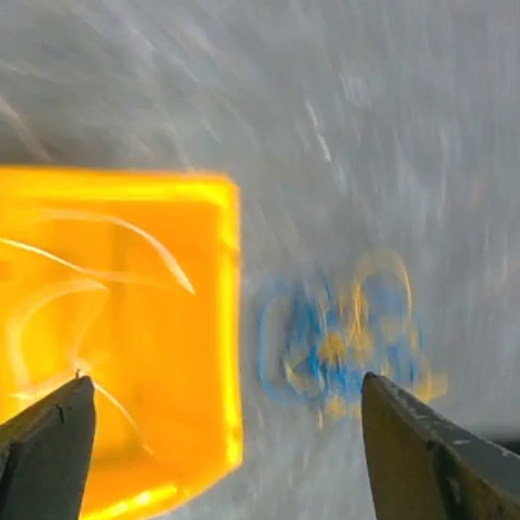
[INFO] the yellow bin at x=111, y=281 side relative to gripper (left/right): left
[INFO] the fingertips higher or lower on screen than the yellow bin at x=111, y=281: lower
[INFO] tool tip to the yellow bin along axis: 13.8 cm
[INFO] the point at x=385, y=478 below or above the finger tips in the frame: below
